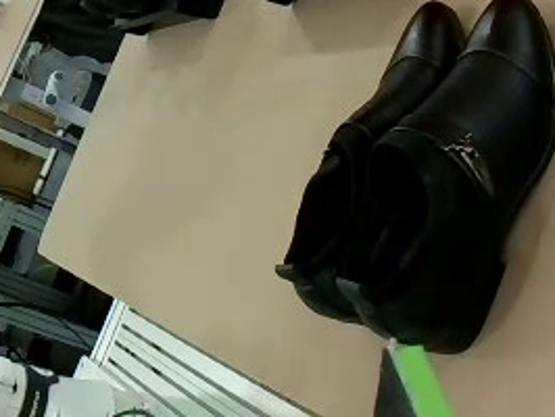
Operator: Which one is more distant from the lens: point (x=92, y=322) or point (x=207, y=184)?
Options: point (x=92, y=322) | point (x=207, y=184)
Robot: point (x=92, y=322)
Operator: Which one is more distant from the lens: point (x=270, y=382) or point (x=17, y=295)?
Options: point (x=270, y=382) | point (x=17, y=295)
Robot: point (x=17, y=295)
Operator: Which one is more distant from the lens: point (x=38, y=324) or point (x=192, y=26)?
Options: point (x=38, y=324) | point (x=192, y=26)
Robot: point (x=38, y=324)
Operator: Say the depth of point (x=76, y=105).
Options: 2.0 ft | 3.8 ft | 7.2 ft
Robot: 7.2 ft
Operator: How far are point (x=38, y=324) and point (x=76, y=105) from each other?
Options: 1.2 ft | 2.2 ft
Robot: 2.2 ft
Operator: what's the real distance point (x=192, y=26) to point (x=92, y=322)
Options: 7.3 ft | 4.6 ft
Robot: 4.6 ft
